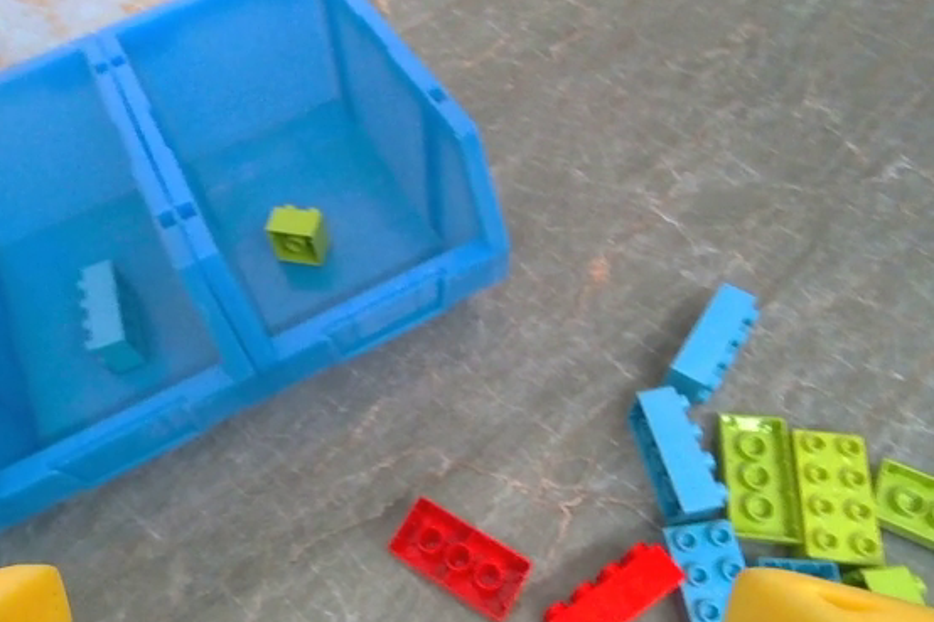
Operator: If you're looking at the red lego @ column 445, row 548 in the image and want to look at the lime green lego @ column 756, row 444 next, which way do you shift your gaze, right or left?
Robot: Right
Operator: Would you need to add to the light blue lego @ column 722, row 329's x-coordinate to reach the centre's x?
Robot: No
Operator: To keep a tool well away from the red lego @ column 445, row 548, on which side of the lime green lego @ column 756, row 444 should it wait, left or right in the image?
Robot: Right
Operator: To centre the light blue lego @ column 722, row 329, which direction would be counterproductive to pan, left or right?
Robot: Left
